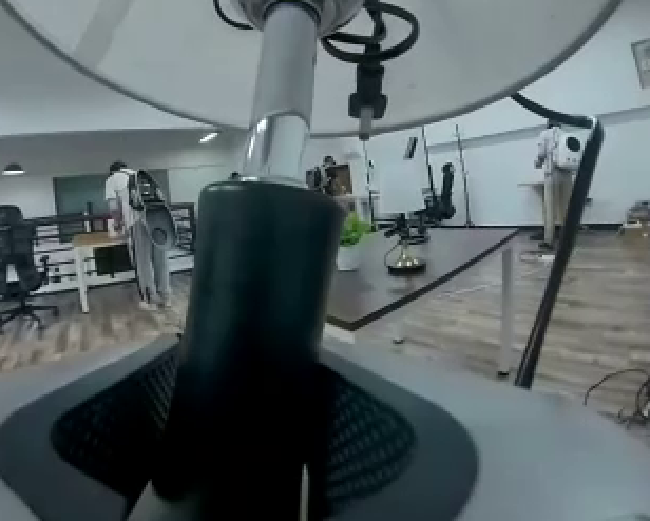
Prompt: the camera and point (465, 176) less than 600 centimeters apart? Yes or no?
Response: yes

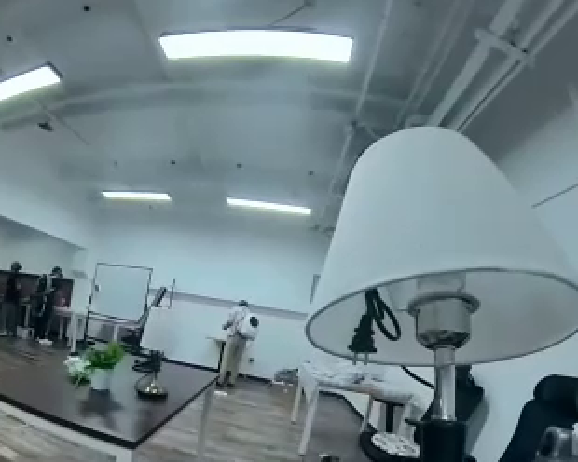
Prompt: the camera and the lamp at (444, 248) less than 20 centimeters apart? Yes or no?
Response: yes

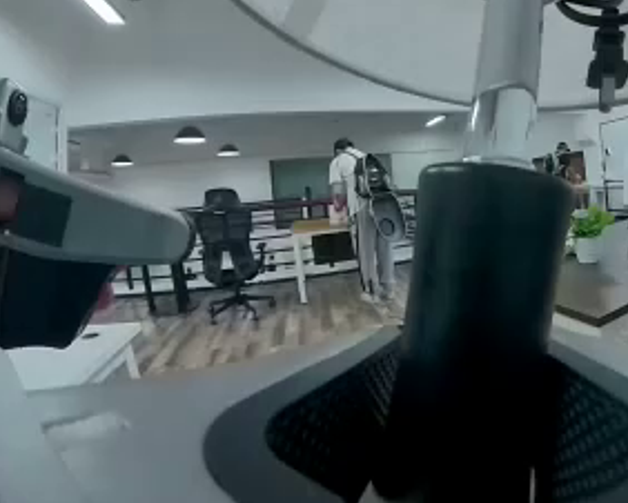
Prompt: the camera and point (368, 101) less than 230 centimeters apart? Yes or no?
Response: no

